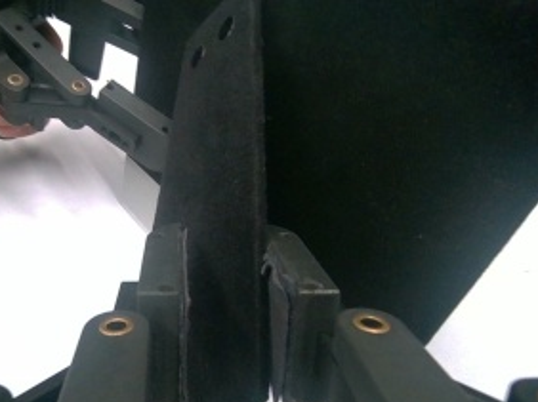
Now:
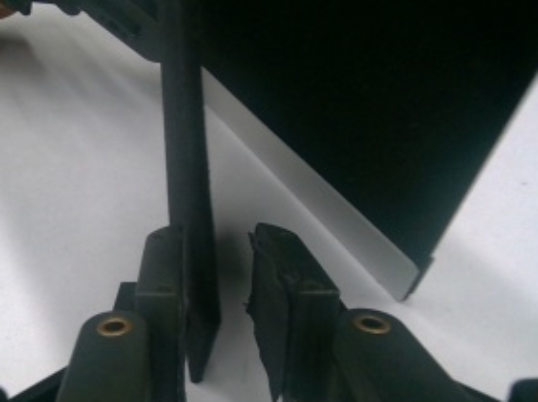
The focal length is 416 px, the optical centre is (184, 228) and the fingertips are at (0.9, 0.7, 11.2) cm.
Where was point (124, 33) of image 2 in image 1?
[125, 143]
